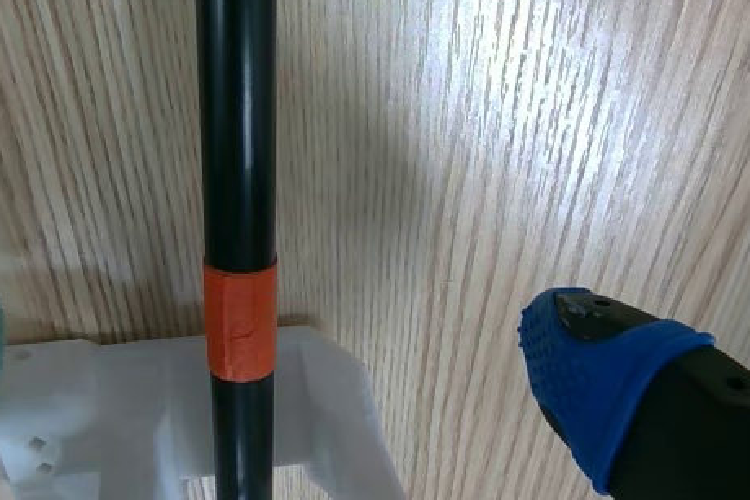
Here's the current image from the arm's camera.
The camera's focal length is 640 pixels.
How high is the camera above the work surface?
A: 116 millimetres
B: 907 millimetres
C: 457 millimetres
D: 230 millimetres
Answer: A
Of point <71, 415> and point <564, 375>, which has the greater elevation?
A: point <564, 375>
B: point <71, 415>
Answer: A
